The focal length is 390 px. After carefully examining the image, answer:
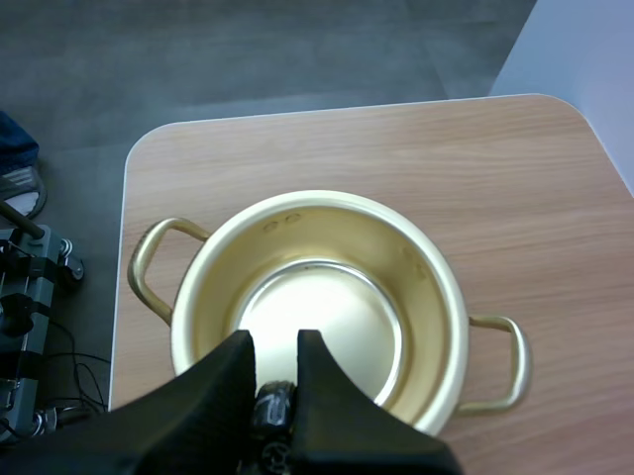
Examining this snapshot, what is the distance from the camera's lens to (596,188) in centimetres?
34.8

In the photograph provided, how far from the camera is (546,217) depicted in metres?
0.33

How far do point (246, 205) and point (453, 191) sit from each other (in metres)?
0.18

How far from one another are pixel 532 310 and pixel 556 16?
1.091 ft

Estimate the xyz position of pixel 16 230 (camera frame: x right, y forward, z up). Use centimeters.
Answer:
(-68.8, 86.2, 2.6)

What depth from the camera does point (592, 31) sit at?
0.37 meters

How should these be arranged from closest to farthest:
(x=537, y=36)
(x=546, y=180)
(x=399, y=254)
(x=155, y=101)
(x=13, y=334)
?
(x=399, y=254)
(x=546, y=180)
(x=537, y=36)
(x=13, y=334)
(x=155, y=101)

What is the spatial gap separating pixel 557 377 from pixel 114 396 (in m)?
0.31

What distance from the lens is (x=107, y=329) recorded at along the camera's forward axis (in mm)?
994

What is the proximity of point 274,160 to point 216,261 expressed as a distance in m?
0.14

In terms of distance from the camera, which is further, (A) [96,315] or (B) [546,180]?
(A) [96,315]

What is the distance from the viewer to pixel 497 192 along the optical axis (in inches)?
13.41

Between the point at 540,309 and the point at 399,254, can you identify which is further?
the point at 540,309

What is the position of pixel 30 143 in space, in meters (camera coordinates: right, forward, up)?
(-0.898, 1.179, 0.303)

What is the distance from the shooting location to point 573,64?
39.8 centimetres

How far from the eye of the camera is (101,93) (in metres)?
1.37

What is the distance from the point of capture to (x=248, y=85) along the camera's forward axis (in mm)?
1420

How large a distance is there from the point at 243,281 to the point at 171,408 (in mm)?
207

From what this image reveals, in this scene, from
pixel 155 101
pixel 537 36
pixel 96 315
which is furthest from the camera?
pixel 155 101

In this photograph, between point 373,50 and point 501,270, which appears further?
point 373,50

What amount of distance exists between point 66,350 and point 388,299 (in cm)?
99.9

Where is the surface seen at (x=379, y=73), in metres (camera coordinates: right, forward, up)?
(0.234, 1.478, 0.650)

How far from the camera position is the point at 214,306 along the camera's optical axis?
0.24 metres
